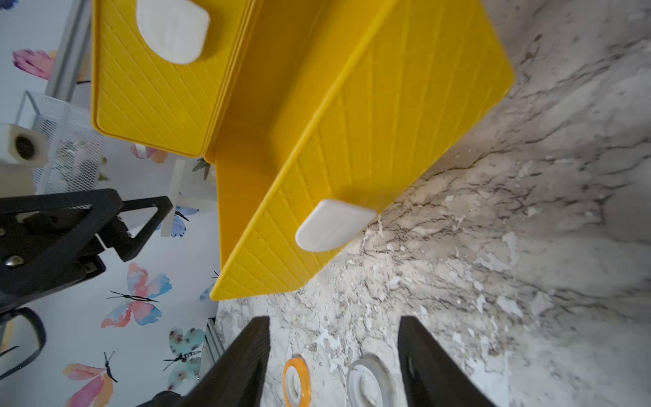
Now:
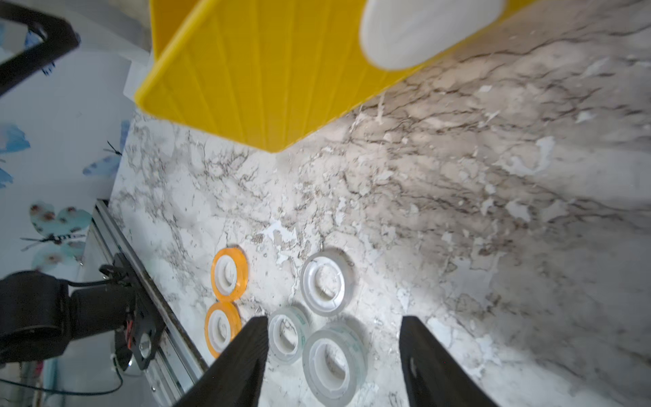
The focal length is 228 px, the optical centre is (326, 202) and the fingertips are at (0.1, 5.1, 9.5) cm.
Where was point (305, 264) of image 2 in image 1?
[349, 372]
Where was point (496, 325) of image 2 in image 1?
out of view
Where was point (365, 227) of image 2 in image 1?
[389, 331]
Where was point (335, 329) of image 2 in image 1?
out of view
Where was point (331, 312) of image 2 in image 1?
out of view
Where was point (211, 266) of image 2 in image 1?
[283, 377]
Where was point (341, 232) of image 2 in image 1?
[372, 337]
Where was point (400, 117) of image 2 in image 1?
[395, 229]
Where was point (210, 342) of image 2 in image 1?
out of view
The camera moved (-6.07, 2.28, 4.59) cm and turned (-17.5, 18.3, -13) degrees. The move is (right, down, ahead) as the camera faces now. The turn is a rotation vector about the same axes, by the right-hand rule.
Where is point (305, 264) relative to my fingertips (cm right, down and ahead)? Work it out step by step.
In image 1: (349, 372)
Lens distortion: small
Without the rotation = (349, 372) rotated by (17.5, -18.3, 13) degrees = (250, 279)
Shift in x = 250 - 305 = -55 px
Pixels from centre = 250 - 326 = -76 px
Depth = (focal length * move right - pixels from centre * move ahead) / shift = (228 * (-6.07) - (-76) * 4.59) / (-55) = (-1383.96 - (-348.84)) / (-55) = -1035.12 / (-55) = 18.8 cm
Right of the camera ~ -1.8 cm
Down from the camera ~ 4.8 cm
From the fingertips = (right, down, depth) - fingertips = (-1.8, 4.8, 18.8) - (0.1, 5.1, 9.5) = (-1.9, -0.3, 9.3) cm
Would closing now pinch that exact spot? no
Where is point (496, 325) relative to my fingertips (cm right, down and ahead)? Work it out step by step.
In image 1: out of view, so can't triangulate
Estimated depth ~ 12.9 cm
Right of the camera ~ 9.6 cm
Down from the camera ~ 6.5 cm
From the fingertips = (right, down, depth) - fingertips = (9.6, 6.5, 12.9) - (0.1, 5.1, 9.5) = (9.5, 1.4, 3.4) cm
Would closing now pinch that exact spot? no
